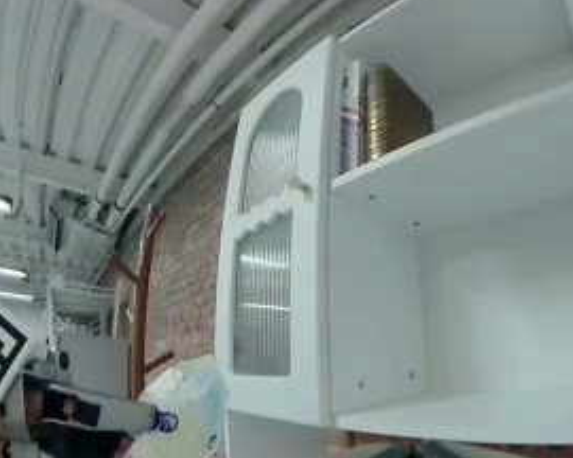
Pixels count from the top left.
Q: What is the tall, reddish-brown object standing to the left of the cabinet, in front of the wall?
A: It is an upright wooden stand with pegs, resembling a coat rack.
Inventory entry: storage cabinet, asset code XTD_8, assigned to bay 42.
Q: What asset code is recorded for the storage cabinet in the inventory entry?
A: The recorded asset code is XTD_8.
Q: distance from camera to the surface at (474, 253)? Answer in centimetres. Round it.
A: Around 48 centimetres.
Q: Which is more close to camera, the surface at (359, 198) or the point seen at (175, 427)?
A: The point seen at (175, 427).
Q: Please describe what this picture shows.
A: The picture shows a white cabinet with an open door and a few books on its upper shelf, in a room with a brick wall and exposed ceiling pipes, with part of a robot visible at the lower left.
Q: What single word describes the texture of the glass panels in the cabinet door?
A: Ribbed
